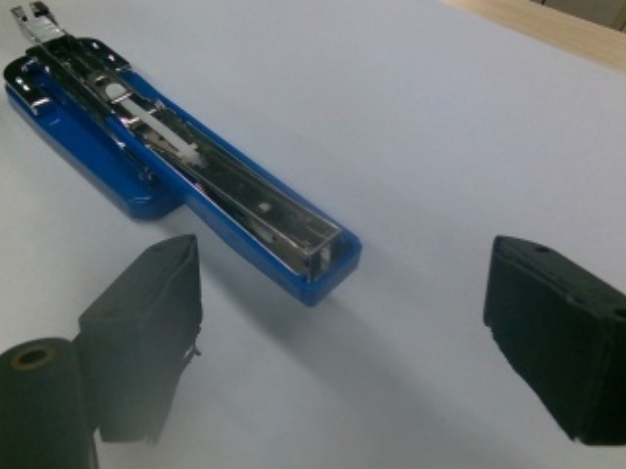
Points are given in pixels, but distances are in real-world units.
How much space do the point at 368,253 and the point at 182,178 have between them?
75 millimetres

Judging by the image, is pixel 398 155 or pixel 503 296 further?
pixel 398 155

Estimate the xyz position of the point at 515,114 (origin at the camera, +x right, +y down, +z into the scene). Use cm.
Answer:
(10.7, -6.4, 22.6)

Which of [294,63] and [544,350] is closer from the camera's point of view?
[544,350]

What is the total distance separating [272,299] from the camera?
0.505ft

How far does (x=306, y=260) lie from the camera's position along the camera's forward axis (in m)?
0.121

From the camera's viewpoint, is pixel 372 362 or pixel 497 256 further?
pixel 372 362

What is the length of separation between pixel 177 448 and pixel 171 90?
181 mm

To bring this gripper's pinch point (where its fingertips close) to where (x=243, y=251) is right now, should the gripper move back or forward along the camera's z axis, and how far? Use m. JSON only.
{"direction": "forward", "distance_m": 0.024}

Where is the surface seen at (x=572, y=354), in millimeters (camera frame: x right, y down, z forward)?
(44, 20, 72)

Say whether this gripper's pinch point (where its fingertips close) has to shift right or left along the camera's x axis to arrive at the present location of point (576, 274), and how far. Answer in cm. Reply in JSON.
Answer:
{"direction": "right", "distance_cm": 4.1}

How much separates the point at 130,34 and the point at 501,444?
0.960 ft

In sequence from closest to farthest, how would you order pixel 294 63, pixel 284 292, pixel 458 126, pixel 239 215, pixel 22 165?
pixel 239 215
pixel 284 292
pixel 22 165
pixel 458 126
pixel 294 63

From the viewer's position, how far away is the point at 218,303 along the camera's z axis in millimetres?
152

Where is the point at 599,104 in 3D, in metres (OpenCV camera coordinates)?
(0.157, -0.071, 0.235)

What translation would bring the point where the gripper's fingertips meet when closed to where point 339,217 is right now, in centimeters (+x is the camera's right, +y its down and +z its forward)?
(0.4, -1.3, 6.6)

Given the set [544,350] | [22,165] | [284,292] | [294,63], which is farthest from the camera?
[294,63]

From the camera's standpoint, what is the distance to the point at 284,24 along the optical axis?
0.913ft

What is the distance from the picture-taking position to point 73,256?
162 mm

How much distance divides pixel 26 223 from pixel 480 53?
26.2cm

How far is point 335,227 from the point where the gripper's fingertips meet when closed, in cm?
1.6

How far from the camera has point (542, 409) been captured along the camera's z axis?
0.134m

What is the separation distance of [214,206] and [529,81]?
0.206 metres

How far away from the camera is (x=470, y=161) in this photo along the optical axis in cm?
20.3

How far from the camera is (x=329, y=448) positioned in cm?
12.5

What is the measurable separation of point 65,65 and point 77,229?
8.2 centimetres

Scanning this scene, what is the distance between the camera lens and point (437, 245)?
17.2 cm
